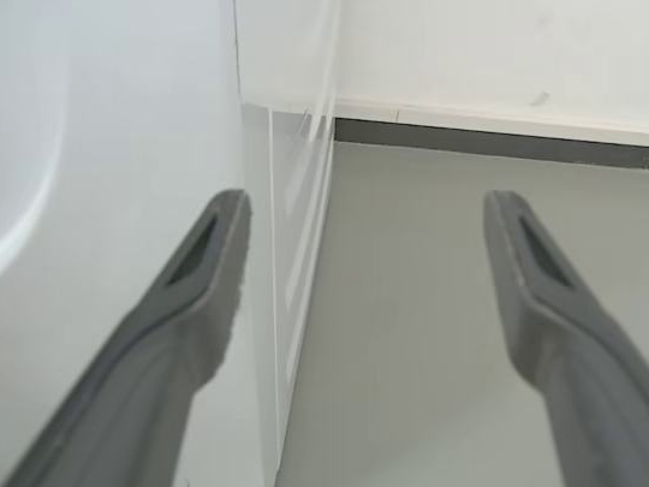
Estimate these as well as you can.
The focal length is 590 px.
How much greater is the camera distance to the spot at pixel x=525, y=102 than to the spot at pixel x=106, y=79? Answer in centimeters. 63.8
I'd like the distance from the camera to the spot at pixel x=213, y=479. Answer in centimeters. 46.0
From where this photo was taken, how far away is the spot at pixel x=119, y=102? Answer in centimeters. 23.5
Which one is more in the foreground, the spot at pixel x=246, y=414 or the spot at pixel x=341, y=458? spot at pixel x=246, y=414
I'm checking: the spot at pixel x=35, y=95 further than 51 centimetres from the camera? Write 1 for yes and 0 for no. 0
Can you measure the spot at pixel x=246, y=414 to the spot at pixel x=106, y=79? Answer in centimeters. 23.9
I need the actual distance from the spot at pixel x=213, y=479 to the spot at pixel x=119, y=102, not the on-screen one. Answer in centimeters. 32.1
